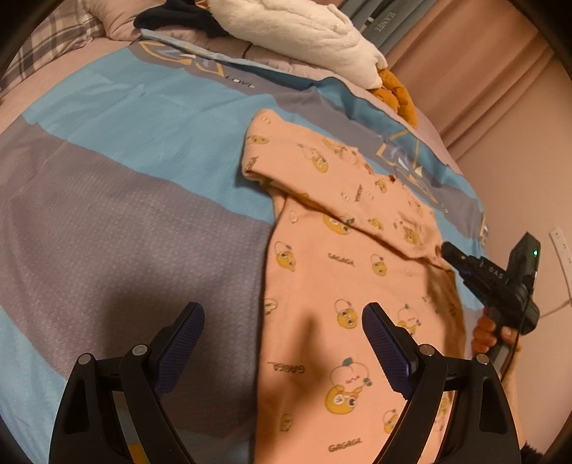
more distant: pixel (x=125, y=271) or pixel (x=148, y=89): pixel (x=148, y=89)
distance camera to pixel (x=289, y=176) (m): 0.190
pixel (x=197, y=78) camera range (m): 0.247
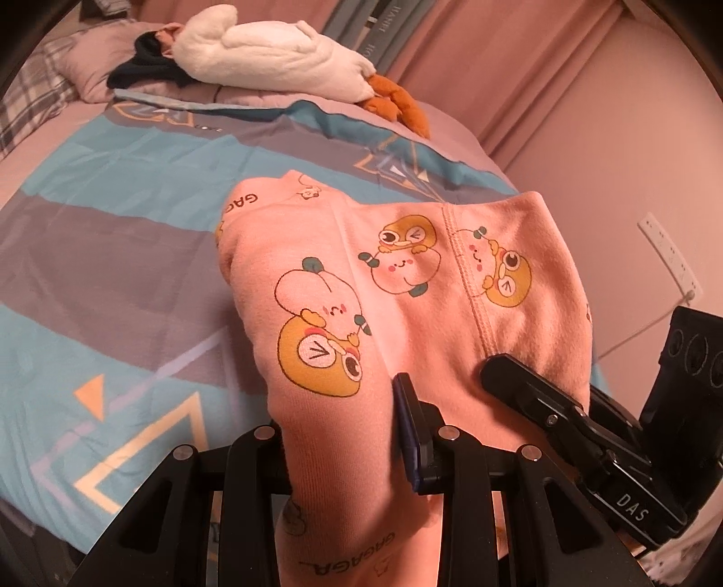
more distant: pixel (x=415, y=365) or pixel (x=496, y=157): pixel (x=496, y=157)
distance camera to pixel (x=264, y=171) (m): 0.356
pixel (x=408, y=449) camera range (m): 0.075
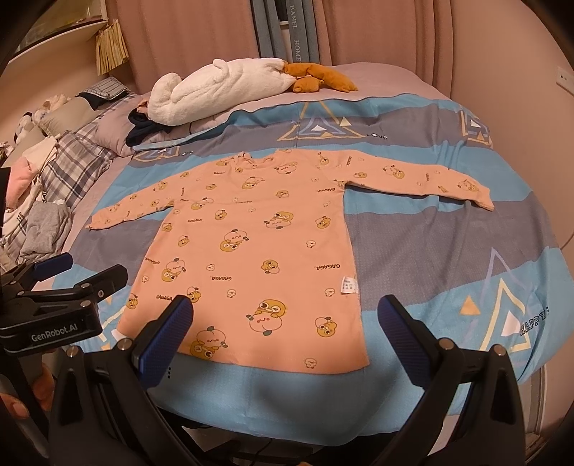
more distant: pixel (x=210, y=281) or pixel (x=222, y=104): pixel (x=222, y=104)
distance camera to pixel (x=201, y=56) (m): 0.992
pixel (x=382, y=134) camera range (m): 0.511
